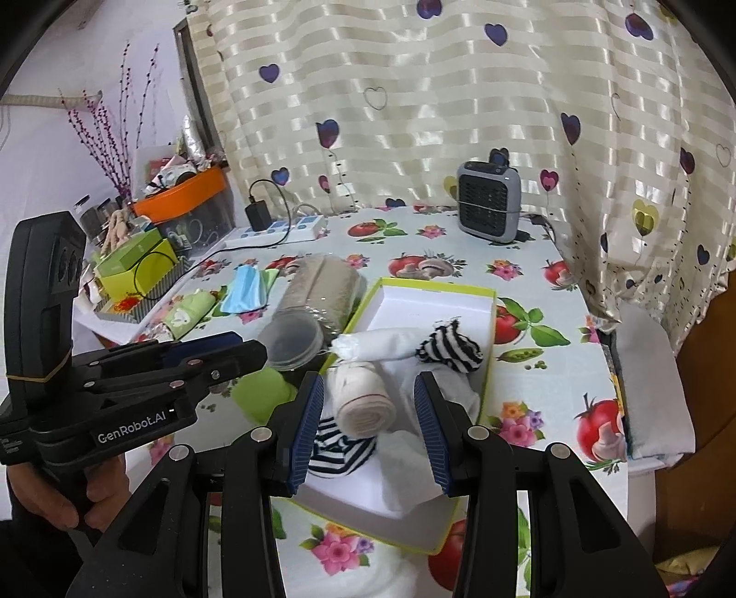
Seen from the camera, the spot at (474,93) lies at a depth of 394 millimeters.
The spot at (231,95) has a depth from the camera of 473 millimeters.
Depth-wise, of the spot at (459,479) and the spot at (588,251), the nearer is the spot at (459,479).
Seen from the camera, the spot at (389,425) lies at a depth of 214 millimeters.
